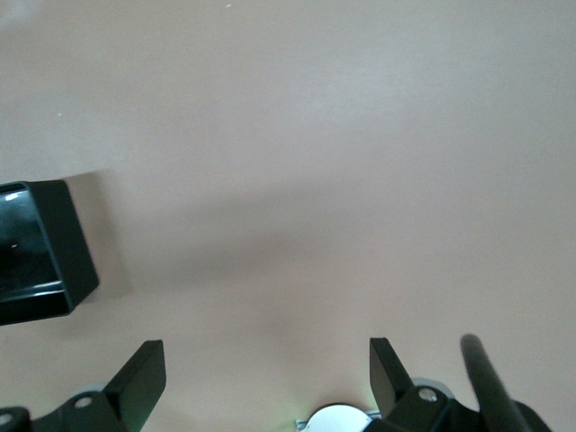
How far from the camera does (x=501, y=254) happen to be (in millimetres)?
643

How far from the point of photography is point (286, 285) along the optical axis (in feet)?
2.250

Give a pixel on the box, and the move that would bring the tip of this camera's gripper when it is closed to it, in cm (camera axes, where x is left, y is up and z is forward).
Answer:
(36, 256), offset (47.6, -1.6, 49.8)

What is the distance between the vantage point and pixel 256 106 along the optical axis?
612 millimetres

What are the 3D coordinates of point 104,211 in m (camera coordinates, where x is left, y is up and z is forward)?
(0.362, 0.011, 0.676)

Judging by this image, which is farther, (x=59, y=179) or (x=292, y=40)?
(x=59, y=179)

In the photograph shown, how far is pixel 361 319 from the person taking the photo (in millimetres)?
692

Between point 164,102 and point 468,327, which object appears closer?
point 164,102

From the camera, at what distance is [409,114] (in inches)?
23.58

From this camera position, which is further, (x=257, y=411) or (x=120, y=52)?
(x=257, y=411)

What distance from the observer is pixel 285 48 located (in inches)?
23.13

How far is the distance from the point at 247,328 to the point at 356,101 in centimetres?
48.6

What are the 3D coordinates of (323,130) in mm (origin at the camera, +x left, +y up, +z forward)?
(-59, 153, 615)

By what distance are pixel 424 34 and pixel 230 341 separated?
0.675 meters

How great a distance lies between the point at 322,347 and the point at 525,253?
1.398ft

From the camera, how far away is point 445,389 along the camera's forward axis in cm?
70.9

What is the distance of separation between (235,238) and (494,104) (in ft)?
1.691

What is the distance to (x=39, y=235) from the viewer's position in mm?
652
